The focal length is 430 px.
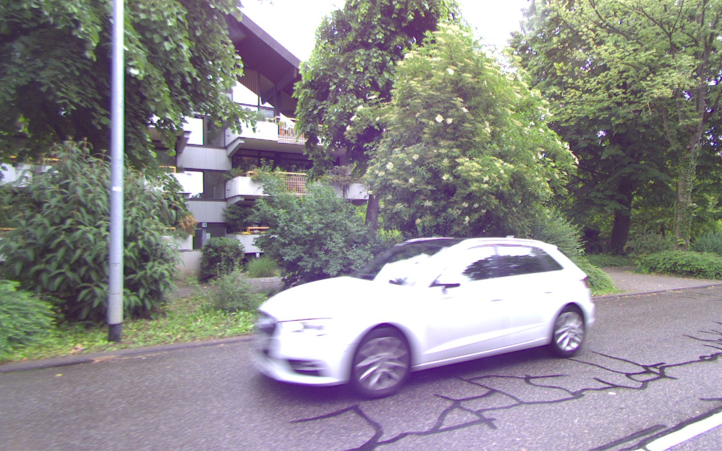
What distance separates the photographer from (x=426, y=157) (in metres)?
8.50

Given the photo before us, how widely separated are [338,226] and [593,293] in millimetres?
5303

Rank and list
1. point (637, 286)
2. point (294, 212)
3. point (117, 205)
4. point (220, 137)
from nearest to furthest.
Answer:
1. point (117, 205)
2. point (294, 212)
3. point (637, 286)
4. point (220, 137)

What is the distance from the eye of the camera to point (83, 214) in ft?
21.6

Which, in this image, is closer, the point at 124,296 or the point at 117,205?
the point at 117,205

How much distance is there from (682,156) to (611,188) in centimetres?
374

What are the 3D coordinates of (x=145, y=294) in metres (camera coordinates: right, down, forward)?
(-3.49, 1.07, 7.21)

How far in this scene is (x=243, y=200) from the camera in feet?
81.0

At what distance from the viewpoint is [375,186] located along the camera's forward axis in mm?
9117

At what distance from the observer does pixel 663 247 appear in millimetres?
16109

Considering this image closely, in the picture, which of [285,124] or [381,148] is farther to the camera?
[285,124]

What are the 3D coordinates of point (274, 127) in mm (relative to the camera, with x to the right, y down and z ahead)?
(-4378, -4821, 22174)

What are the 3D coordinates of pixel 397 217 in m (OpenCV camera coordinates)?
(0.80, -0.17, 9.06)

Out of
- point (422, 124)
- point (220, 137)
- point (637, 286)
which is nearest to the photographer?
point (422, 124)

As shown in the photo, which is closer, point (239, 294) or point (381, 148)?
point (239, 294)

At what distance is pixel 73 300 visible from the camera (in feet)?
22.9

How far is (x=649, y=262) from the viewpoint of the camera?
16.4 metres

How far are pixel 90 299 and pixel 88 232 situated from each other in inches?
36.7

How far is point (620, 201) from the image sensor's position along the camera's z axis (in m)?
21.8

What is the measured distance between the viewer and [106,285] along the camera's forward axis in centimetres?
607

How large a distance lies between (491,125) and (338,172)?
1519 centimetres

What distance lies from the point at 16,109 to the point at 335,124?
8263 millimetres

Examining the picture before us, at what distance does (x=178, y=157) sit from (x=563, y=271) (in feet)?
71.6
